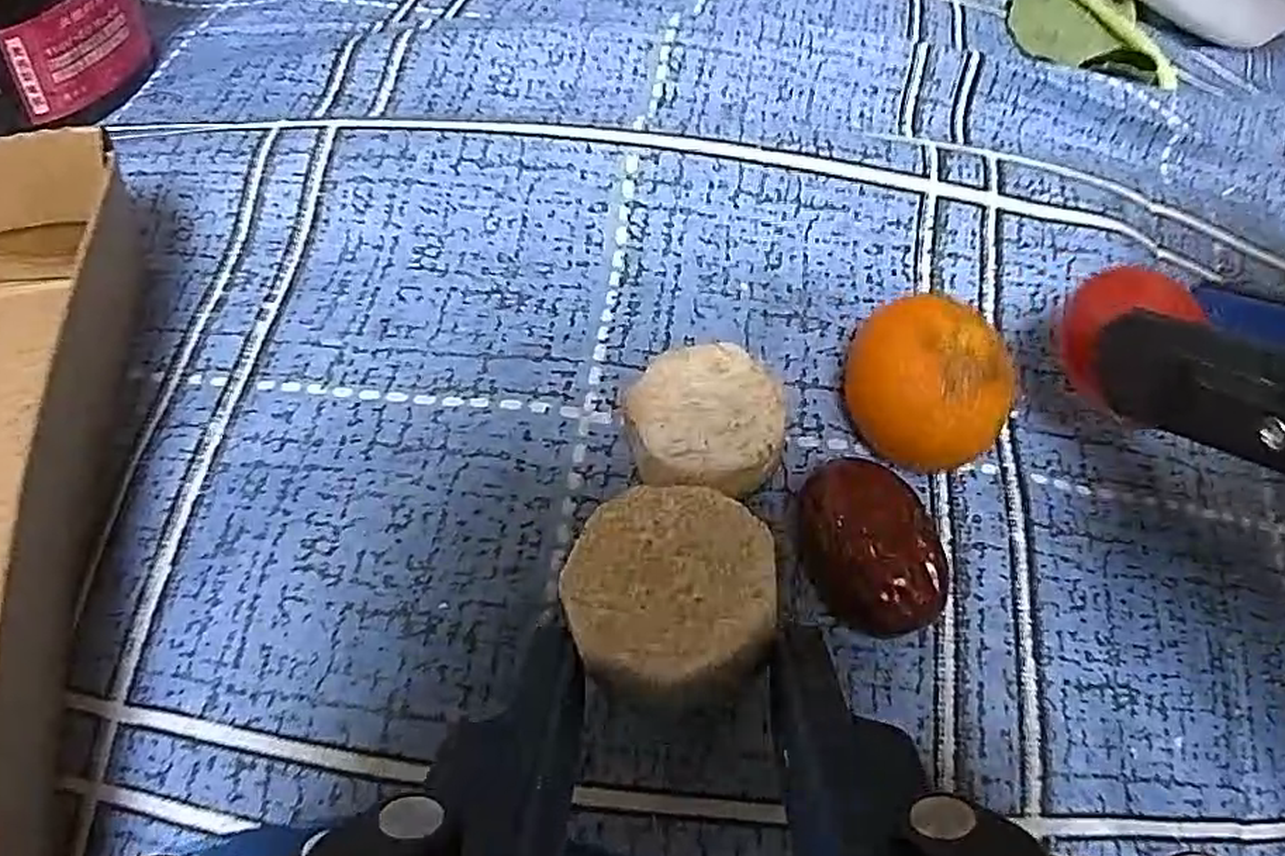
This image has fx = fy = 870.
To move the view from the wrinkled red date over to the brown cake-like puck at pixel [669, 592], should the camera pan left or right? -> left
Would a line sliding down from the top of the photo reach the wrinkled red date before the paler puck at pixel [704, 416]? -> no
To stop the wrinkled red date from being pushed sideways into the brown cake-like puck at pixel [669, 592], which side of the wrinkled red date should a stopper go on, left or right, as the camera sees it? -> left
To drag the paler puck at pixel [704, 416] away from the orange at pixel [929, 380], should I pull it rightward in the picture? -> no
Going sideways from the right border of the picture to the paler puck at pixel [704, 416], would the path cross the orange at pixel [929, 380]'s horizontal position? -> yes
